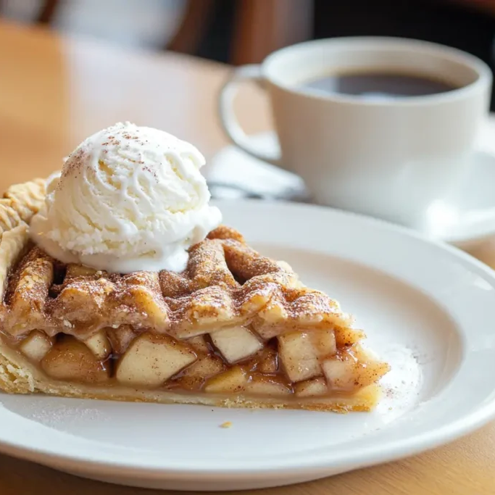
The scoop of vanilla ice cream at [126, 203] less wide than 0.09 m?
yes
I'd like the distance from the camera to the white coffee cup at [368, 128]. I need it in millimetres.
508 mm
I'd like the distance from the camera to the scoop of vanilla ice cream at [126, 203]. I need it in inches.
16.7 in
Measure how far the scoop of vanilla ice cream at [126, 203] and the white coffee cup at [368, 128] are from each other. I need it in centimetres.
12.3 cm
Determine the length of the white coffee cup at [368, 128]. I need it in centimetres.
10.0 cm
